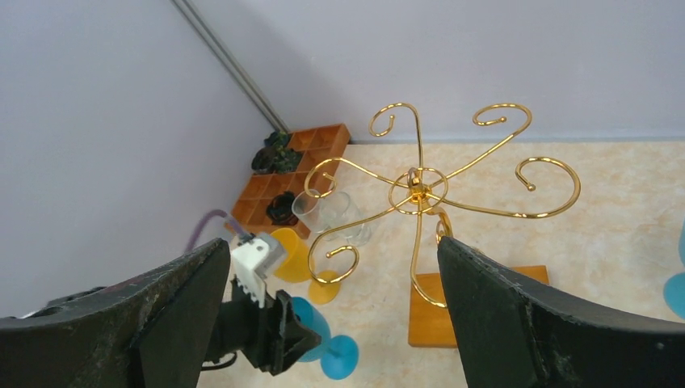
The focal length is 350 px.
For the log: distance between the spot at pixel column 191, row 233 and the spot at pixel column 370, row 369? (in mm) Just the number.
586
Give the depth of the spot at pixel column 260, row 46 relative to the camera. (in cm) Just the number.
86.7
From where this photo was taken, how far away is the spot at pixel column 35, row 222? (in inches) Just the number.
26.0
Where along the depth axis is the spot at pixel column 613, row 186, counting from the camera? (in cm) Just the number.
57.3
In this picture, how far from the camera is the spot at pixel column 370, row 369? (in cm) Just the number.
57.3
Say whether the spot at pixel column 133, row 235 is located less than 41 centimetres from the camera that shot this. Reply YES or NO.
NO
